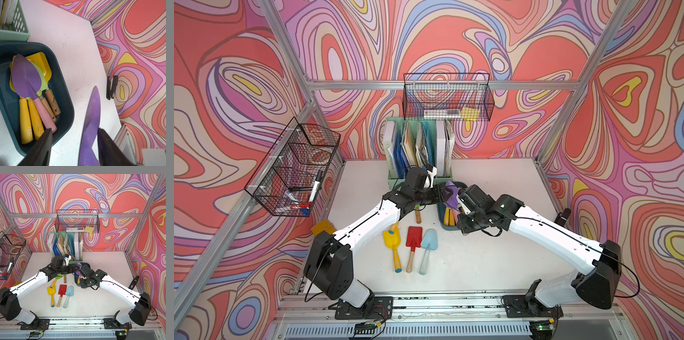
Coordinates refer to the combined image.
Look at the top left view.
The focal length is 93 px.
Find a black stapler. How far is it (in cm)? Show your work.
Pixel: (112, 87)
Edge pixels: (111, 98), (112, 76)
Size in pixels = √((112 − 111)² + (98 − 76)²) = 22 px
True size ≈ 14.3 cm
Distance from the camera = focal length × true size / size in pixels = 93 × 14.3 / 22 = 60.5 cm
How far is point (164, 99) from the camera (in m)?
0.49
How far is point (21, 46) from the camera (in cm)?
22.9
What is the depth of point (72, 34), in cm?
47.7
